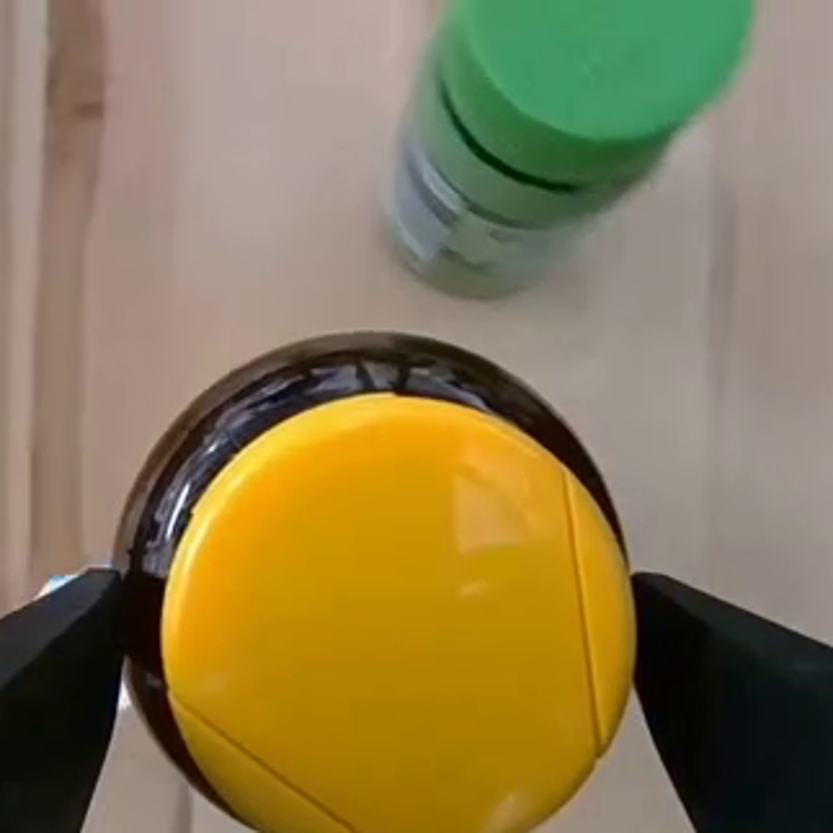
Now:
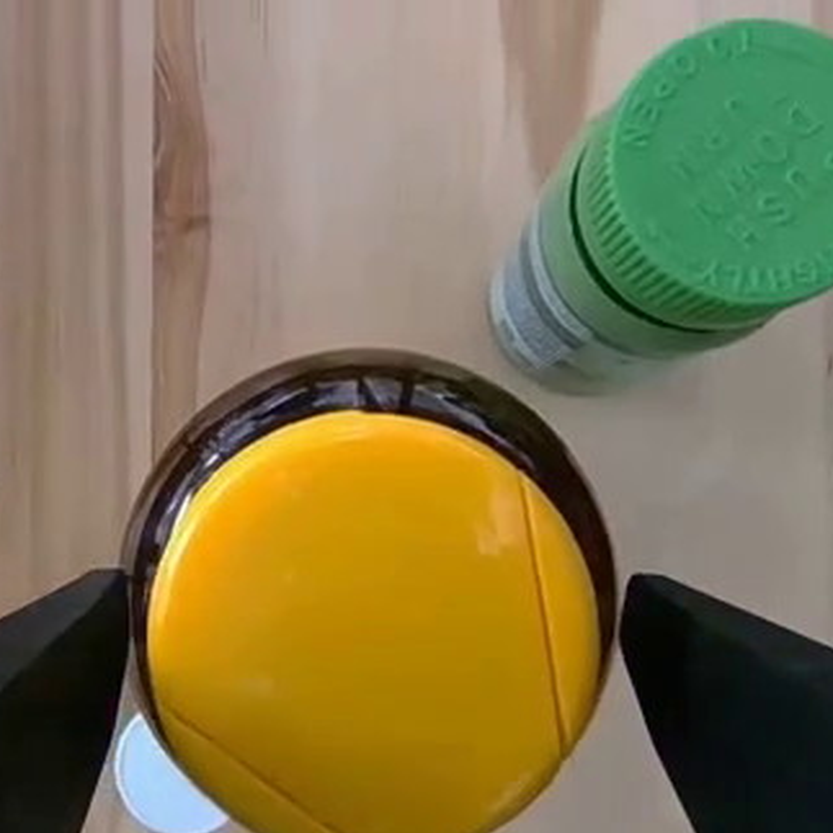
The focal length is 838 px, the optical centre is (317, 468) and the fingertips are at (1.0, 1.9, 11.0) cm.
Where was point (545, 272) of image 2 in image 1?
[425, 156]
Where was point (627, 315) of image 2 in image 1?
[507, 181]
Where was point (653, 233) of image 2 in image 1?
[523, 85]
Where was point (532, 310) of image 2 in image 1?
[415, 197]
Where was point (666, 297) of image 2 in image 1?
[542, 150]
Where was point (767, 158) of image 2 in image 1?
out of view
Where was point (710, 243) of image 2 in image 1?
[576, 89]
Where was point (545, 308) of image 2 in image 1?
[428, 192]
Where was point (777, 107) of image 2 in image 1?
out of view
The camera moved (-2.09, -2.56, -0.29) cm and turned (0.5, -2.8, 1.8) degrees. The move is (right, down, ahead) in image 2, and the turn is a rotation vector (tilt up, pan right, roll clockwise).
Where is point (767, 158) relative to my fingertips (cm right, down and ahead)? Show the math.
In image 1: out of view, so can't triangulate
Depth by eye ≈ 12.6 cm
Right of the camera = (x − centre x) × depth / focal length = (767 − 317) × 12.6 / 838 = 6.8 cm
Down from the camera = (y − centre y) × depth / focal length = (158 − 468) × 12.6 / 838 = -4.7 cm
Offset = (right, down, depth) − fingertips = (6.8, -4.7, 12.6) − (1.0, 1.9, 11.0) = (5.8, -6.6, 1.6) cm
Would the fingertips close on that exact spot? no
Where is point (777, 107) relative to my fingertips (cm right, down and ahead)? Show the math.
In image 1: out of view, so can't triangulate
Depth by eye ≈ 12.6 cm
Right of the camera = (x − centre x) × depth / focal length = (777 − 317) × 12.6 / 838 = 6.9 cm
Down from the camera = (y − centre y) × depth / focal length = (107 − 468) × 12.6 / 838 = -5.4 cm
Offset = (right, down, depth) − fingertips = (6.9, -5.4, 12.6) − (1.0, 1.9, 11.0) = (5.9, -7.3, 1.6) cm
Would the fingertips close on that exact spot? no
